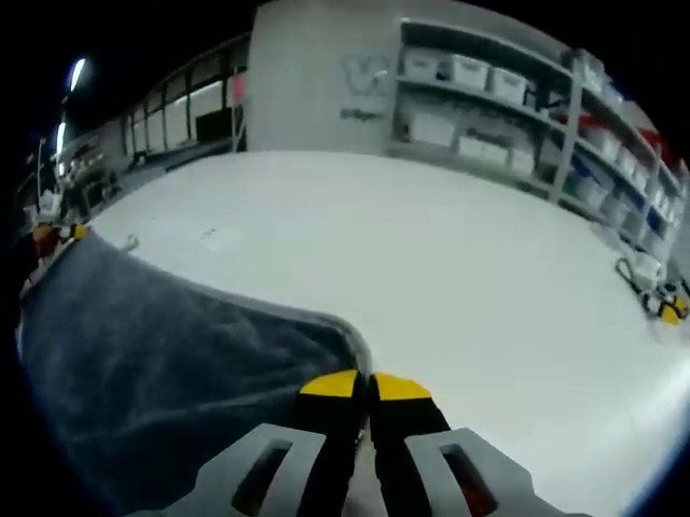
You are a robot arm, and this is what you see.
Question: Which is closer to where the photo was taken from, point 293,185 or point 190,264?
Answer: point 190,264

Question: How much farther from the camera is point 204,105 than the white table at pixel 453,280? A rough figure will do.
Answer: 221 centimeters

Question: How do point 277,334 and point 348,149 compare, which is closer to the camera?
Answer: point 277,334

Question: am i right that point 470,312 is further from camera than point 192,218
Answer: no

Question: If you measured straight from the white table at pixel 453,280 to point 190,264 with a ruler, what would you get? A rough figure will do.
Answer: 26 centimeters

